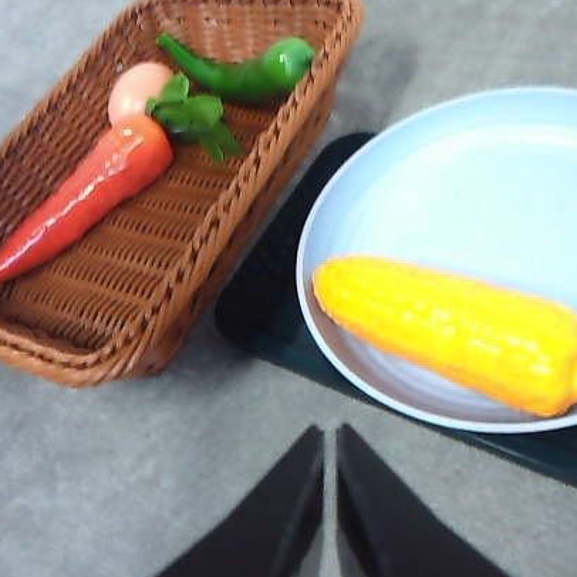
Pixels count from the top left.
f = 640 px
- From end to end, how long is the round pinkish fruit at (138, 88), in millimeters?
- 51 mm
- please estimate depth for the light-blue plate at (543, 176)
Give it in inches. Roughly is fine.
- 13 in
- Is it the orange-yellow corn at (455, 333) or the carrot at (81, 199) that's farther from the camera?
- The carrot
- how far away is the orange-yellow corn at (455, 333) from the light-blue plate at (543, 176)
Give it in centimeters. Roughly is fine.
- 13 cm
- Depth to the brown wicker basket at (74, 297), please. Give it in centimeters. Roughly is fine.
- 37 cm
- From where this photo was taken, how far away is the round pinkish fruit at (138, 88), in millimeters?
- 417 mm
